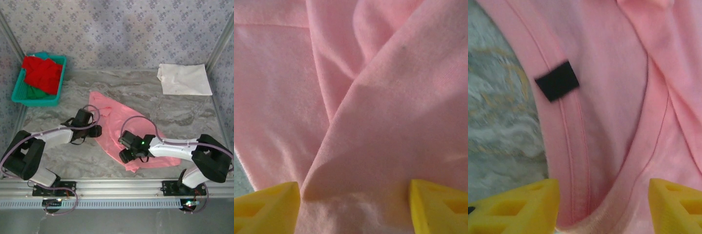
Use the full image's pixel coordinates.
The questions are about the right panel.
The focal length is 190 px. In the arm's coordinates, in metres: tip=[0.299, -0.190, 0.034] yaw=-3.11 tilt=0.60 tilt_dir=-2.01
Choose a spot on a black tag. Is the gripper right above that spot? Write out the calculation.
Black tag: at (558, 80)
Going straight down, the gripper lands at: (595, 181)
Error right in the picture ≈ -0.021 m
Error up in the picture ≈ 0.056 m
Picture right, in the arm's axes = (cos(yaw), sin(yaw)) = (cos(-3.11), sin(-3.11)) = (-1.000, -0.032)
Picture up, in the arm's axes = (-sin(yaw), cos(yaw)) = (0.032, -1.000)
Move = error right × picture right + error up × picture up = -0.021 × (-1.000, -0.032) + 0.056 × (0.032, -1.000) = (0.023, -0.055) m
Goal = tip + move = (0.299, -0.190) + (0.023, -0.055) = (0.322, -0.245) m
Length of the move = √(0.023² + (-0.055)²) = 0.060 m
Lined up (within 0.02 m)? 0.060 ≥ 0.02, so no
